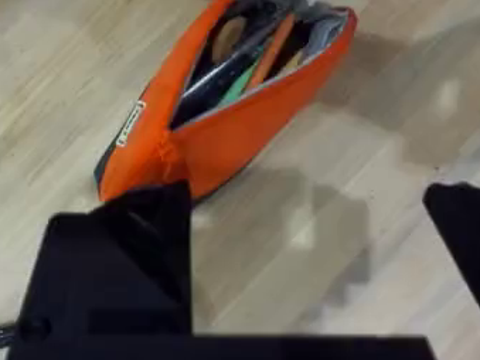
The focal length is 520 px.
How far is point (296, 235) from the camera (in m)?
0.416
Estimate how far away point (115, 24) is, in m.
0.437
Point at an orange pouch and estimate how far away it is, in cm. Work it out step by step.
Pixel: (200, 128)
Opposite edges: (172, 51), (266, 143)
Size in the image = √((266 - 172)² + (143 - 51)²) = 132 px
Physical size ≈ 9.2 cm
Depth = focal length · physical size / size in the image = 520 · 9.2 / 132 = 36.2 cm
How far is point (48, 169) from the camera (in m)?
0.424
